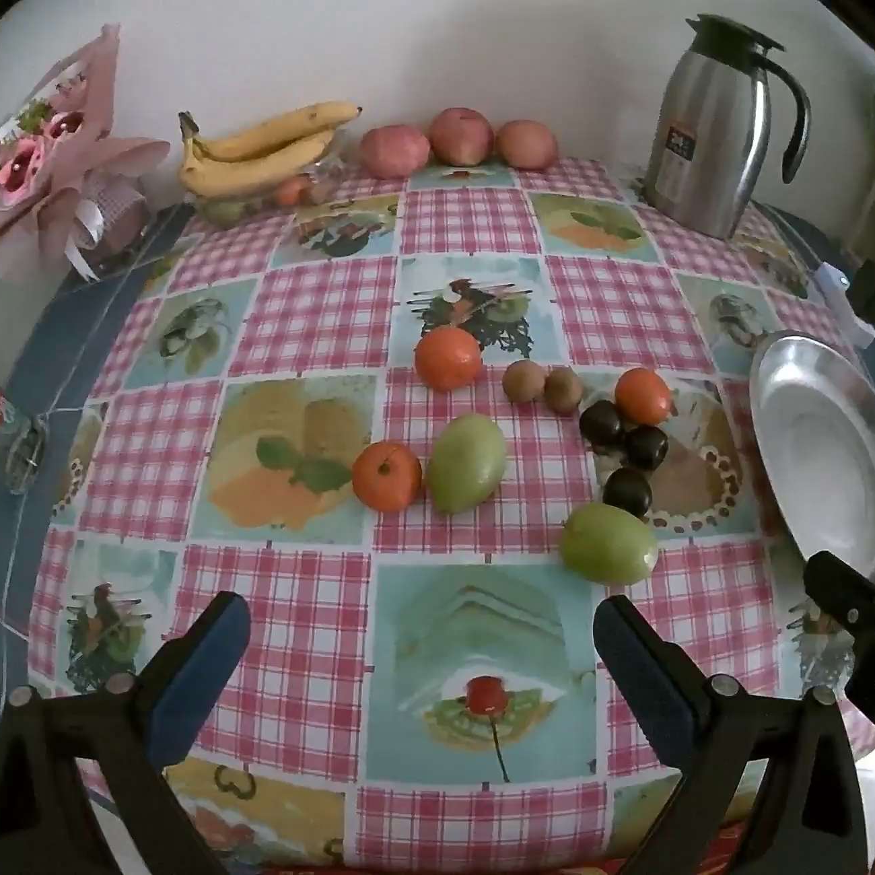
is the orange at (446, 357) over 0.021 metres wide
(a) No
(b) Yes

(b) Yes

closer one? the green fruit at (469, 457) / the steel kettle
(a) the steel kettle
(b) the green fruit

(b) the green fruit

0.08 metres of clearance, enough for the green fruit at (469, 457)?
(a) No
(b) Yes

(b) Yes

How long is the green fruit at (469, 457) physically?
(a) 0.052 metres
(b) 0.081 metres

(a) 0.052 metres

